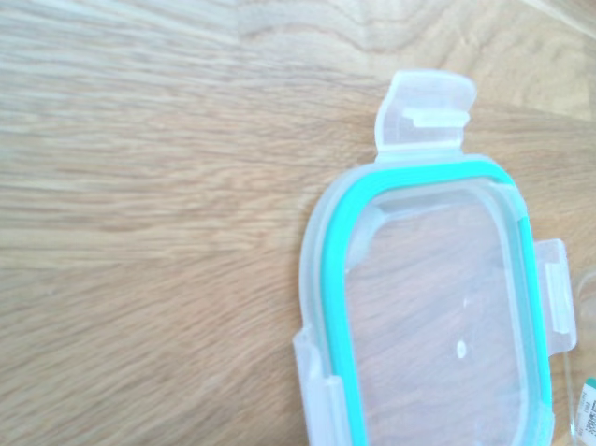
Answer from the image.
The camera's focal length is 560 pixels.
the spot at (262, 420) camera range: 0.14 m.
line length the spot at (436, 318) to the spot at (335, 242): 0.06 m.
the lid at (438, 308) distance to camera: 0.19 m.
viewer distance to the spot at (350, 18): 0.17 m.
